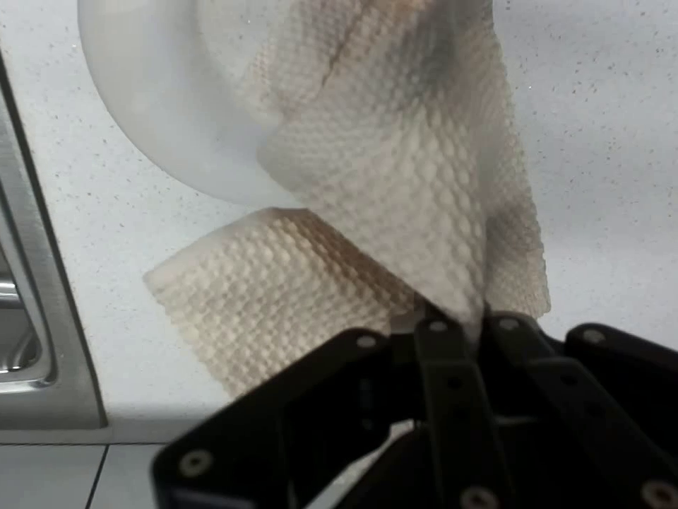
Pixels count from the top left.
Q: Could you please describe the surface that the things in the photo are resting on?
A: They are on a white, speckled countertop.
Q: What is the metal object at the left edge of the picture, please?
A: A stainless steel sink
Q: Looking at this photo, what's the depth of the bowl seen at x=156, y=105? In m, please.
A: about 0.332 m
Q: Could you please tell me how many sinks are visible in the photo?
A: One sink
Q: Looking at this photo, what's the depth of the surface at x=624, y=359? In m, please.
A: about 0.110 m
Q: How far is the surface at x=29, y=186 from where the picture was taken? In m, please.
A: about 0.423 m
